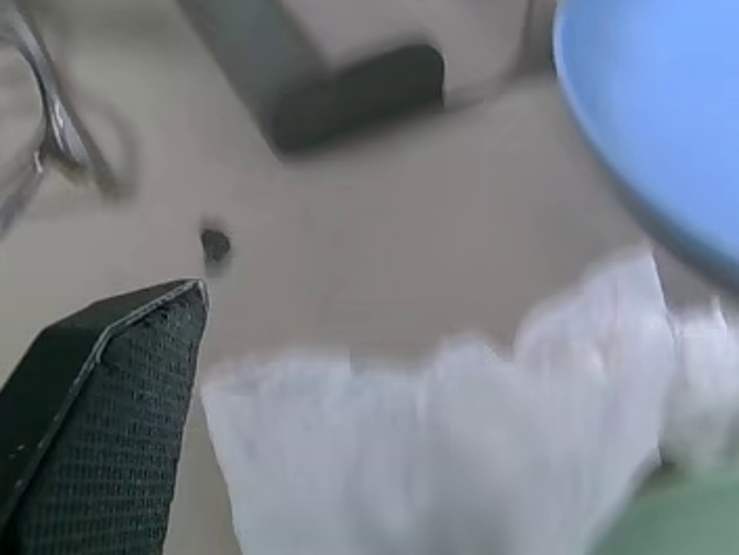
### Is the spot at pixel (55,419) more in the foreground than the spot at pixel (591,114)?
Yes

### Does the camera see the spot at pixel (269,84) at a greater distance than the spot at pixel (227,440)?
Yes

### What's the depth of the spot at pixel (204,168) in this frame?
25.2 centimetres

